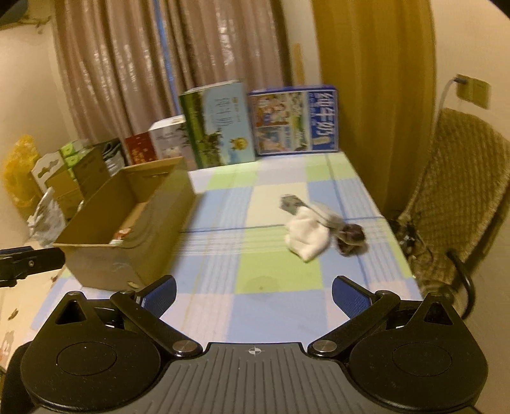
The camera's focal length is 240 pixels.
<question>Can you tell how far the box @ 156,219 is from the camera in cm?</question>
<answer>44.2</answer>
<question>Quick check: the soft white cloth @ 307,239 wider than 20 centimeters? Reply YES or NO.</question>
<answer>NO.</answer>
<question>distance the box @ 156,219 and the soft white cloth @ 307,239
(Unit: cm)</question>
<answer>29.2</answer>
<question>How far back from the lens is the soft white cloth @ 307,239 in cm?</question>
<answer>43.0</answer>
